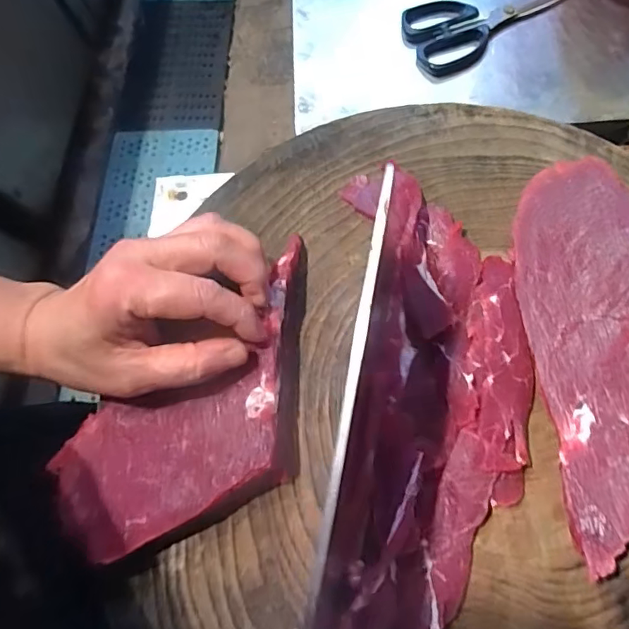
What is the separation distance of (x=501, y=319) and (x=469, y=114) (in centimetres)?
15.1

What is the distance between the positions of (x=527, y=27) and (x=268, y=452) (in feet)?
1.498

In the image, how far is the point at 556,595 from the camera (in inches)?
10.72

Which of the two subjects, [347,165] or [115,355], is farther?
[347,165]

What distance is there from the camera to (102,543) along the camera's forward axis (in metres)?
0.288

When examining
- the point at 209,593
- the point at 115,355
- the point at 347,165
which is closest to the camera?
the point at 115,355

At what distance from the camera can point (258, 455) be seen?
0.278 meters

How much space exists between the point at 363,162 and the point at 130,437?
21.5 centimetres

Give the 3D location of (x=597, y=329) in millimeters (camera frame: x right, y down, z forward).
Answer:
(153, 6, 261)

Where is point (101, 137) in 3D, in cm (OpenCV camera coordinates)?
(-56.8, -49.2, 136.6)

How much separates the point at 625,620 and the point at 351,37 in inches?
19.28

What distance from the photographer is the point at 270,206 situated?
0.336 m

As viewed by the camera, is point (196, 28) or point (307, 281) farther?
point (196, 28)

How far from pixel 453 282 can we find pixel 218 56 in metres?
1.360

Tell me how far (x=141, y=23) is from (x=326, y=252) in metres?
1.492

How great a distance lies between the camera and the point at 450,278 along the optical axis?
0.301 meters

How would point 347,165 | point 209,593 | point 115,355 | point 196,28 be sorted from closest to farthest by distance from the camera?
point 115,355 < point 209,593 < point 347,165 < point 196,28

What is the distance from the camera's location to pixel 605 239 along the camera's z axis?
26.8 cm

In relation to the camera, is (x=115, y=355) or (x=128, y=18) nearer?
(x=115, y=355)

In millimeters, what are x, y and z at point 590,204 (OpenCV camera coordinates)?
(166, -67, 278)

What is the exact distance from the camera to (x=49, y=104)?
1.130 metres

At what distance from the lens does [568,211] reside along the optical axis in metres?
0.284

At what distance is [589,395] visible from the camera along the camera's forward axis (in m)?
0.257
